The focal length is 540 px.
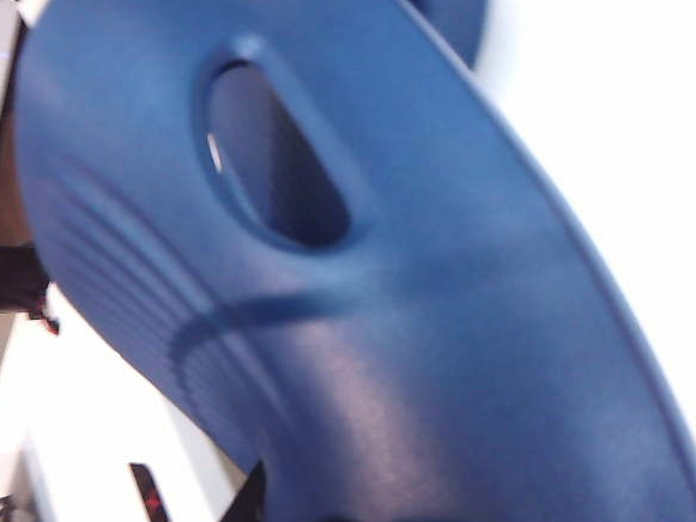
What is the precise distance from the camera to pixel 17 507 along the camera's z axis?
0.560 metres

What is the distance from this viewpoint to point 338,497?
3.34 inches

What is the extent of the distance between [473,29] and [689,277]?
0.102 metres

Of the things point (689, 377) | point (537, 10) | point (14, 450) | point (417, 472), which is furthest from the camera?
point (14, 450)

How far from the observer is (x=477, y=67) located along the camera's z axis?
183mm

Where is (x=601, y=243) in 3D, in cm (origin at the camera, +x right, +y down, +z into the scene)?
(6.9, -0.5, 15.1)

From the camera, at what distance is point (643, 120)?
14.5 centimetres

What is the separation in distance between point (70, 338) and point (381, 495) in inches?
17.76

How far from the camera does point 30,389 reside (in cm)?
54.0

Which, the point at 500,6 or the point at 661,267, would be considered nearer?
the point at 661,267

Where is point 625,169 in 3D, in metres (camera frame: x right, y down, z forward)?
(0.074, -0.025, 0.147)

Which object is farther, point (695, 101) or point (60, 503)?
point (60, 503)

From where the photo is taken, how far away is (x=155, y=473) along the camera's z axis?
0.343 m

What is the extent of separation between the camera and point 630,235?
14.6 centimetres

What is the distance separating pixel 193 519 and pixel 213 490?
2.9cm

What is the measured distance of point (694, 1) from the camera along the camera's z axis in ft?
0.450

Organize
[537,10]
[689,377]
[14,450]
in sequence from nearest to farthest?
[689,377] < [537,10] < [14,450]

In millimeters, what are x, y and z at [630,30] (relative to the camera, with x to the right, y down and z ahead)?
(76, -62, 148)

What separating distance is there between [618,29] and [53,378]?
0.511 metres

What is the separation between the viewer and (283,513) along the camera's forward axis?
82 millimetres

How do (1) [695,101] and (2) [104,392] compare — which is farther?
(2) [104,392]

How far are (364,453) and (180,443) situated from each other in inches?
10.66
